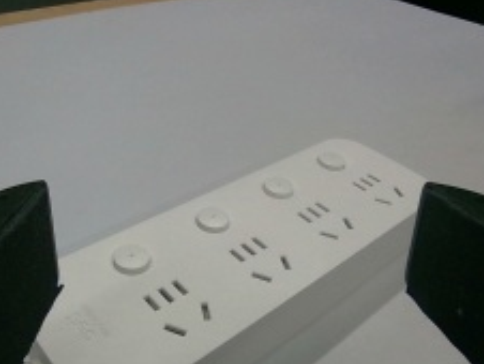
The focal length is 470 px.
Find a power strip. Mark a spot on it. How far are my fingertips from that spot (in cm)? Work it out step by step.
Where the fingertips would meet: pixel (219, 209), depth ≈ 10.8 cm
Power strip: pixel (206, 283), depth ≈ 17.7 cm
Ahead = object depth - fingertip depth = 17.7 - 10.8 = 6.9 cm
Right of the fingertips ≈ -0.2 cm
Down from the fingertips ≈ 2.5 cm
Total distance = √(ahead² + right² + down²) = √(6.9² + (-0.2)² + 2.5²) = 7.3 cm
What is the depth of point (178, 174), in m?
0.287
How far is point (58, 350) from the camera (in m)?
0.151
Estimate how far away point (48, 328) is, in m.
0.157
